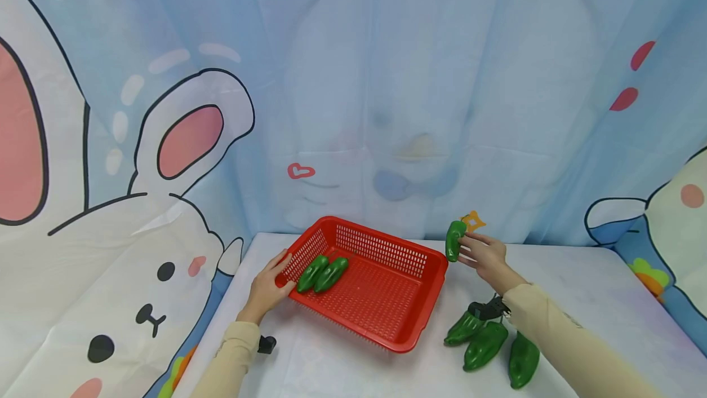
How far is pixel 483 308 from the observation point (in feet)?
1.595

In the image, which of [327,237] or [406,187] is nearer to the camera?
[406,187]

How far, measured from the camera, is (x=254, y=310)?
0.544 metres

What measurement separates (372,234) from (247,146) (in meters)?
0.387

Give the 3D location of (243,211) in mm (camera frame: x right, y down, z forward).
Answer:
(-312, 40, 764)

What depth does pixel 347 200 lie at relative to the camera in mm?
753

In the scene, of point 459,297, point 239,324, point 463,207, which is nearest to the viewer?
point 239,324

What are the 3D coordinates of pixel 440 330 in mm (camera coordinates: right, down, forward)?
(189, 318, 615)

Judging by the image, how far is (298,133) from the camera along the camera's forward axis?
0.605m

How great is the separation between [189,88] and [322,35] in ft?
0.842

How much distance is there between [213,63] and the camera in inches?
19.34

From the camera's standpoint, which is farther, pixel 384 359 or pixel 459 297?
pixel 459 297

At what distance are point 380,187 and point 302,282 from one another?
0.330 meters

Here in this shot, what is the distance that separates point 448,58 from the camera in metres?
0.479

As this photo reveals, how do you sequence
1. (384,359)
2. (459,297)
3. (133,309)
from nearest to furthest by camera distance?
(133,309), (384,359), (459,297)

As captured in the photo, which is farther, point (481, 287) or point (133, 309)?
point (481, 287)

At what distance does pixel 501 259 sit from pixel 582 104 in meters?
0.330

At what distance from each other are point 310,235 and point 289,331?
25.1 cm

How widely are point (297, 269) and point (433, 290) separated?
33.0cm

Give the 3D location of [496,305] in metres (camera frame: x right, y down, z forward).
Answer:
(0.238, 0.197, 0.477)

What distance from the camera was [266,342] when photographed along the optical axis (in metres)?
0.531

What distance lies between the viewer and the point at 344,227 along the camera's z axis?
0.760m

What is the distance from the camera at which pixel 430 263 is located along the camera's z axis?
660 mm
